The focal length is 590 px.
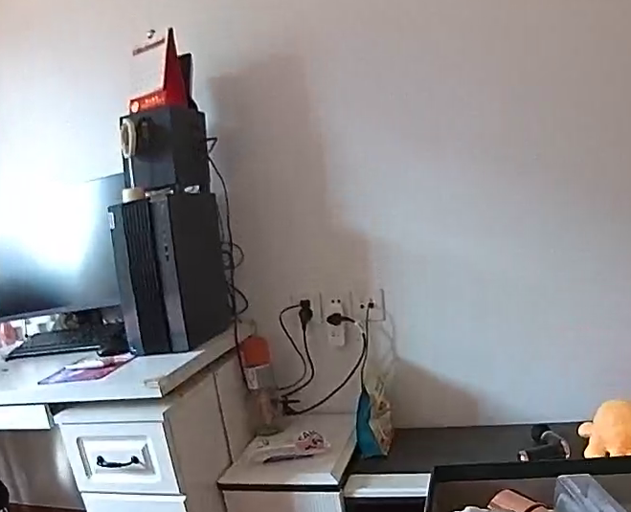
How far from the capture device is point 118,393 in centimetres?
114.8

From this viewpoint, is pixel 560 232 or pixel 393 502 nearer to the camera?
pixel 393 502

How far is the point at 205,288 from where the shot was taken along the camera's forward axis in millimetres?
1450

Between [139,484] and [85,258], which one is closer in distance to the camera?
[139,484]

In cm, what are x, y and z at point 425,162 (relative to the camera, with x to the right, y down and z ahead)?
(27.4, -24.5, 148.7)

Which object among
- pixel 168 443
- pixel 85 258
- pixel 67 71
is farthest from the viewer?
pixel 67 71

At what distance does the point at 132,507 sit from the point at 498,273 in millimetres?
1052

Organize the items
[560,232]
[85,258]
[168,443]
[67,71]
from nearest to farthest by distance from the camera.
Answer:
[168,443]
[560,232]
[85,258]
[67,71]

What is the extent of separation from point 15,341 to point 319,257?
3.616 feet

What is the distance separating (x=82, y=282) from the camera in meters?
1.590

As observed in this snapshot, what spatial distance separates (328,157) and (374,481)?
829 mm

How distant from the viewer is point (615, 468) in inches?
18.66

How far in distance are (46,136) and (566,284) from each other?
1.646m

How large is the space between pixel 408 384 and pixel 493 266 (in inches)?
15.31

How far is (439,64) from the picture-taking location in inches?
57.65

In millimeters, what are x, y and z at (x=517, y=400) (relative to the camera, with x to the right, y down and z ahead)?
(534, 377, 1461)

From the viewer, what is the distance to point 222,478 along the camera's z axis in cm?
130.0

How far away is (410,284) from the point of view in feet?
4.976

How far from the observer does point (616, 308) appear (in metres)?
1.379

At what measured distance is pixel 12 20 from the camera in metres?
1.817

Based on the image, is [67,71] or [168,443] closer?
[168,443]

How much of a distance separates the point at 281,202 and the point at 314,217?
100mm

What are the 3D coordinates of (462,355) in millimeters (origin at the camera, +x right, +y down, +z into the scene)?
(385, 258, 1492)
